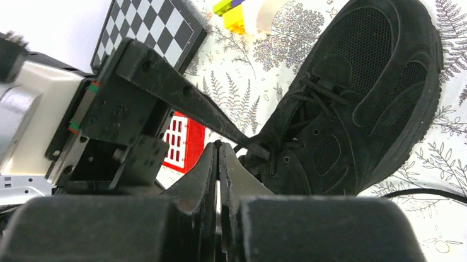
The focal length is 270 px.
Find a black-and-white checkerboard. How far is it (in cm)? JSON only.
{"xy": [150, 16], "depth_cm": 49.3}
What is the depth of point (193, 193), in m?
0.080
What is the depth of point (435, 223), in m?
0.216
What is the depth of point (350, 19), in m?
0.206
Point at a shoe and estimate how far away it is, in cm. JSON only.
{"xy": [350, 119], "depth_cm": 19.7}
